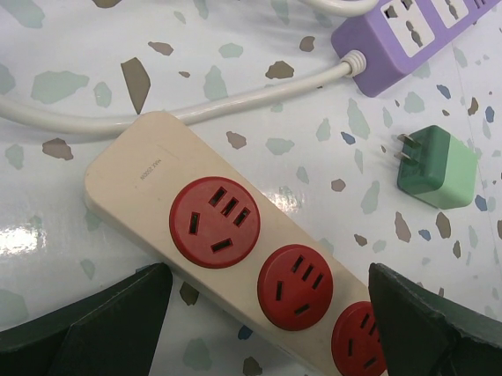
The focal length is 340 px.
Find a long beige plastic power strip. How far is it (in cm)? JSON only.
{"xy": [132, 172], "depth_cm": 12.4}
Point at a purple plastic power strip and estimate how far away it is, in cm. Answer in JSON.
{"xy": [414, 35], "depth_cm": 20.7}
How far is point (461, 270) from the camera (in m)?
0.244
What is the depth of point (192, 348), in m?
0.153
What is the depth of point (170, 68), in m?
0.166
